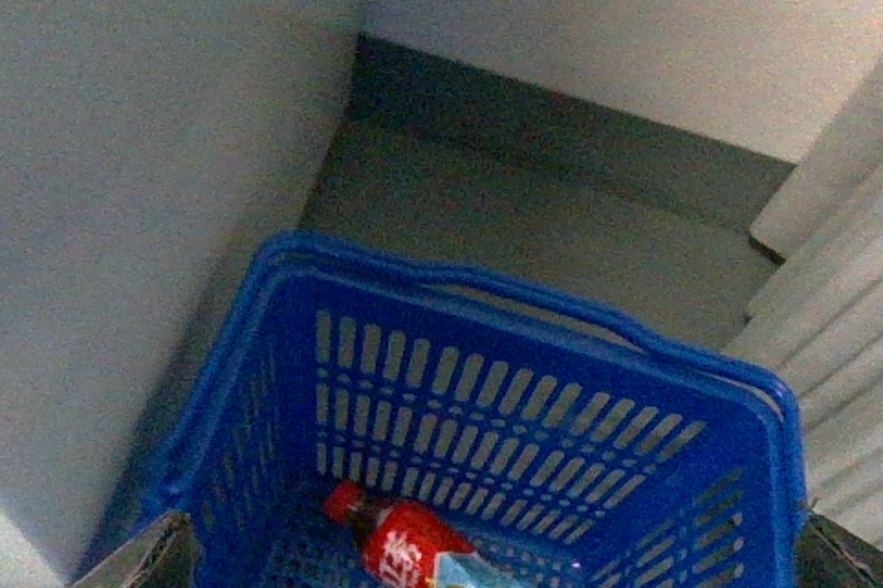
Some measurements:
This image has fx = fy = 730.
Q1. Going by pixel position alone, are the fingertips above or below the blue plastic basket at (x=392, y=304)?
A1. below

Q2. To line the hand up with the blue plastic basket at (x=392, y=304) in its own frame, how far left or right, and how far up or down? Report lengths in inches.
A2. 1.1 in to the left, then 4.1 in down

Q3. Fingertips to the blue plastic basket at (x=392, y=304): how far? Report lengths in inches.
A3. 12.8 in

